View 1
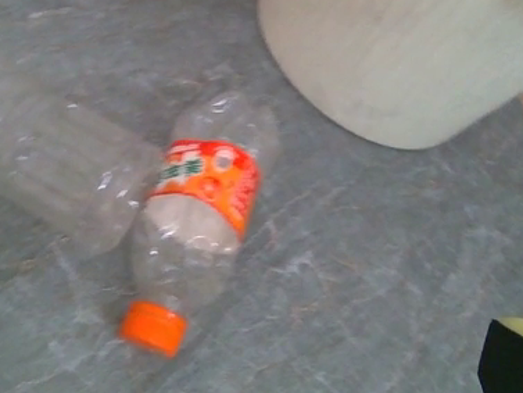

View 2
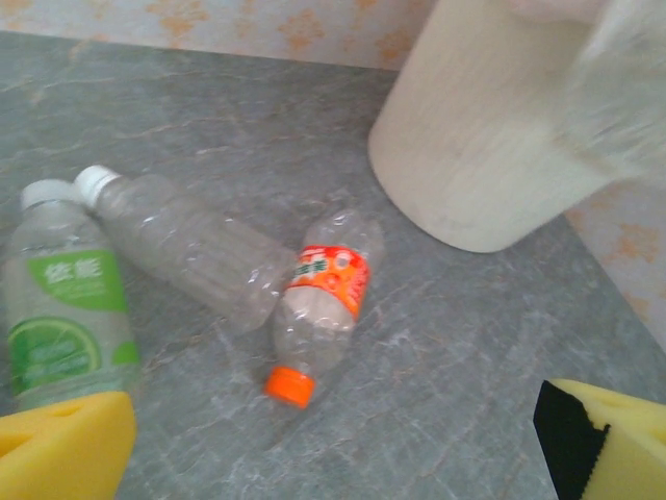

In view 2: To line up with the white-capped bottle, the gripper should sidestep left.
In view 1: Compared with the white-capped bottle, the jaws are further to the right in the image.
